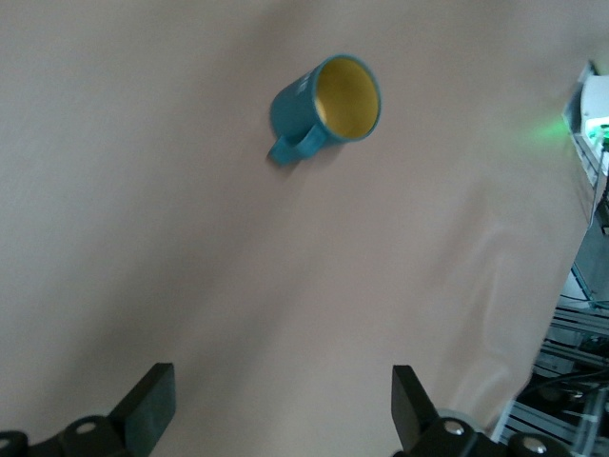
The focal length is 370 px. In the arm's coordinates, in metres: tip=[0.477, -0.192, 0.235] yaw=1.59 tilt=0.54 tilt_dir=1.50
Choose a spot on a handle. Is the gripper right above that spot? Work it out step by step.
Handle: at (284, 152)
Spot straight below the gripper: (176, 270)
Offset right in the picture ≈ 0.111 m
Offset up in the picture ≈ 0.116 m
Picture right, in the arm's axes = (cos(yaw), sin(yaw)) = (cos(1.59), sin(1.59)) = (-0.019, 1.000)
Picture up, in the arm's axes = (-sin(yaw), cos(yaw)) = (-1.000, -0.019)
Move = offset right * picture right + offset up * picture up = 0.111 * (-0.019, 1.000) + 0.116 * (-1.000, -0.019) = (-0.118, 0.109) m
New position = tip + move = (0.477, -0.192) + (-0.118, 0.109) = (0.359, -0.083) m
Distance to move = sqrt((-0.118)^2 + 0.109^2) = 0.161 m
Lined up (within 0.02 m)? 0.161 >= 0.02, so no
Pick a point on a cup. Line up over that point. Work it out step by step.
Cup: at (330, 107)
Spot straight below the gripper: (176, 270)
Offset right in the picture ≈ 0.177 m
Offset up in the picture ≈ 0.170 m
Picture right, in the arm's axes = (cos(yaw), sin(yaw)) = (cos(1.59), sin(1.59)) = (-0.019, 1.000)
Picture up, in the arm's axes = (-sin(yaw), cos(yaw)) = (-1.000, -0.019)
Move = offset right * picture right + offset up * picture up = 0.177 * (-0.019, 1.000) + 0.170 * (-1.000, -0.019) = (-0.173, 0.174) m
New position = tip + move = (0.477, -0.192) + (-0.173, 0.174) = (0.304, -0.018) m
Distance to move = sqrt((-0.173)^2 + 0.174^2) = 0.245 m
Lined up to begin with (within 0.02 m)? 0.245 >= 0.02, so no
